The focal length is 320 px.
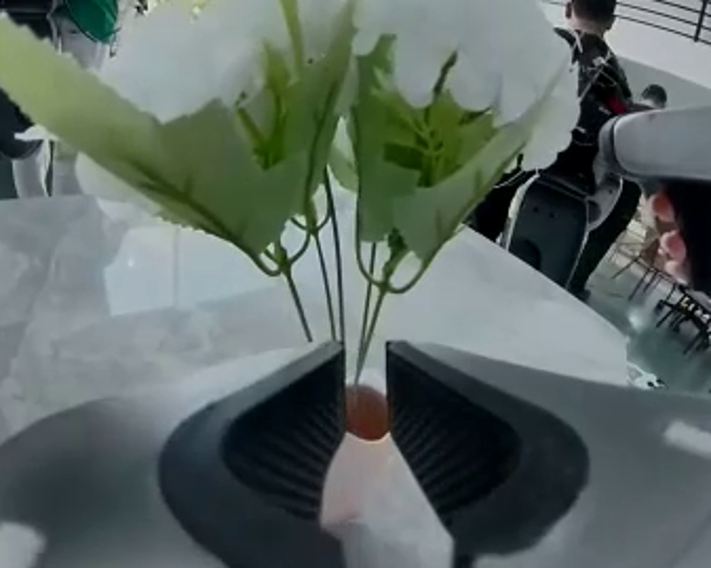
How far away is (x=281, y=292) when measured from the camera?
40.2cm

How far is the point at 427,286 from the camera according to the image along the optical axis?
49.3 centimetres

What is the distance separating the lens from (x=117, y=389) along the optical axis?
9.83 inches

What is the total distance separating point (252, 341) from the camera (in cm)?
33.4

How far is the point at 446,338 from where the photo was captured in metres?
0.417

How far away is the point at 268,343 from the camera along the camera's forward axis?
342 millimetres
